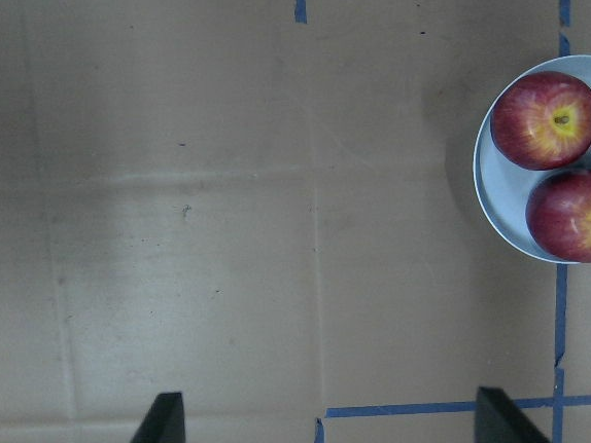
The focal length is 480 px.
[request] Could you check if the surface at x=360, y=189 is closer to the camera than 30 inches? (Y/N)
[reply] Y
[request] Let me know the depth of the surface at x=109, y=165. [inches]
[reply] Its depth is about 17.3 inches.
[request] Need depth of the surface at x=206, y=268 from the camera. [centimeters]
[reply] Maybe 45.2 centimeters.
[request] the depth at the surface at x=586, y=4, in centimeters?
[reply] About 42.6 centimeters.
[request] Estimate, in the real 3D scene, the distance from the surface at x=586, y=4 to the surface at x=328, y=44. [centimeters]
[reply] roughly 23.0 centimeters
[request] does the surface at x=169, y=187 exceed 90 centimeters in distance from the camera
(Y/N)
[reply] N
